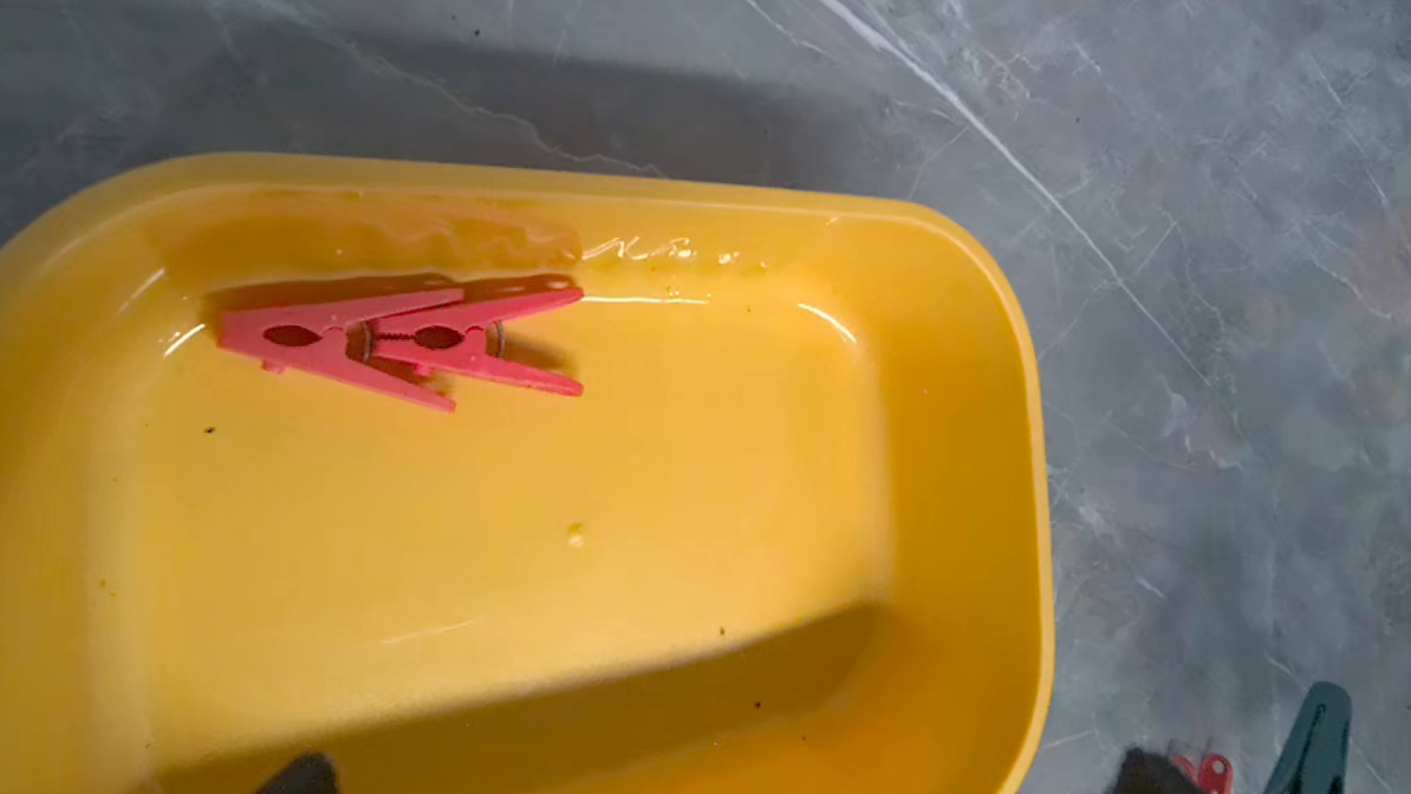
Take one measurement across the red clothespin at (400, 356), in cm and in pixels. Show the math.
Real size ≈ 2.5 cm
Edge pixels: (400, 293), (400, 398)
Apparent size = 398 - 293 = 105 px
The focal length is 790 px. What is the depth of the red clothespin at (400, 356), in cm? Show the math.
Distance = focal length × real size / apparent size = 790 × 2.5 / 105 = 18.8 cm
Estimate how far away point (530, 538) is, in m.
0.224
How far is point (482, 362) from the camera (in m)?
0.211
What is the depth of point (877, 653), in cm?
26.8
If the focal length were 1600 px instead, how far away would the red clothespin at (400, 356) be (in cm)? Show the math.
Distance = focal length × real size / apparent size = 1600 × 2.5 / 105 = 38.1 cm
